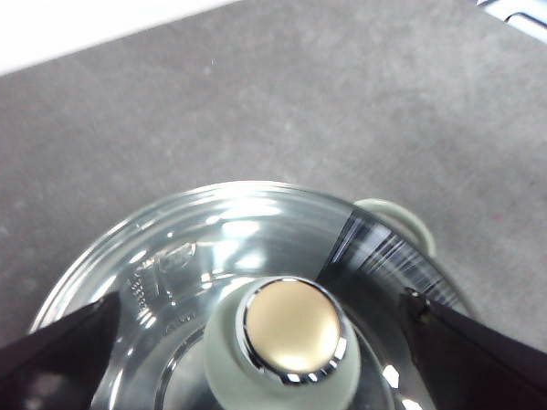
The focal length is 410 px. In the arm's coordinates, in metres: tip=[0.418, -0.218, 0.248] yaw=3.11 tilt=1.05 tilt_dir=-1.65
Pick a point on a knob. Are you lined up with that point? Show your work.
Knob: at (293, 329)
Where the gripper would land if it went straight down: (252, 353)
Error right in the image ≈ 0.017 m
Error up in the image ≈ 0.010 m
Image right, in the arm's axes = (cos(yaw), sin(yaw)) = (cos(3.11), sin(3.11)) = (-1.000, 0.032)
Image up, in the arm's axes = (-sin(yaw), cos(yaw)) = (-0.032, -1.000)
Move = error right × image right + error up × image up = 0.017 × (-1.000, 0.032) + 0.010 × (-0.032, -1.000) = (-0.017, -0.009) m
Target = tip + move = (0.418, -0.218) + (-0.017, -0.009) = (0.401, -0.227) m
Distance to move = √((-0.017)² + (-0.009)²) = 0.019 m
Lined up (within 0.02 m)? 0.019 < 0.02, so yes
